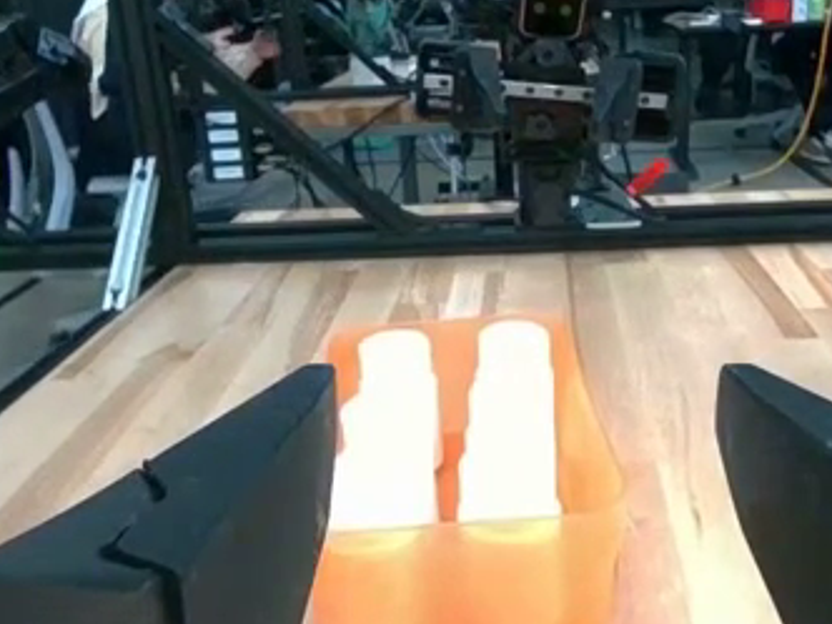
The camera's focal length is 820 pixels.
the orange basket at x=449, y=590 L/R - Left
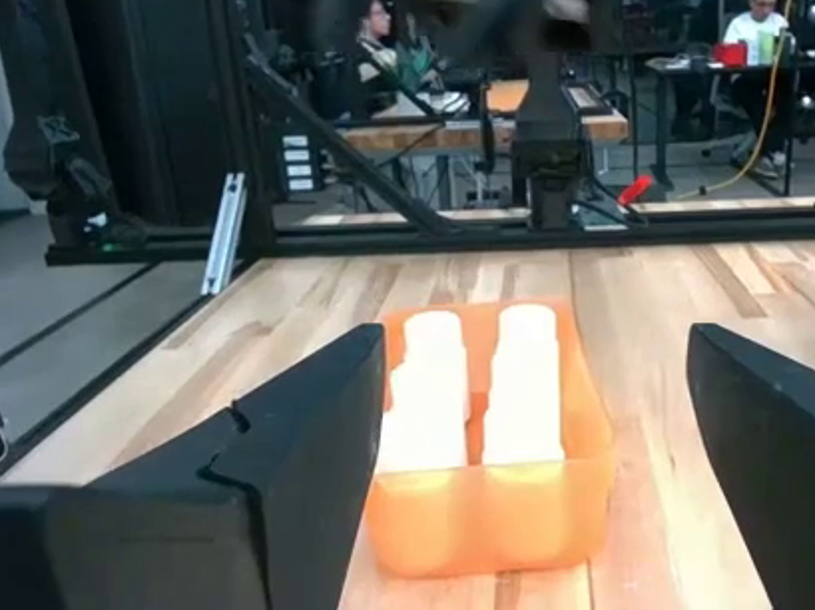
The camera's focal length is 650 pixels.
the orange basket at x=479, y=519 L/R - Left
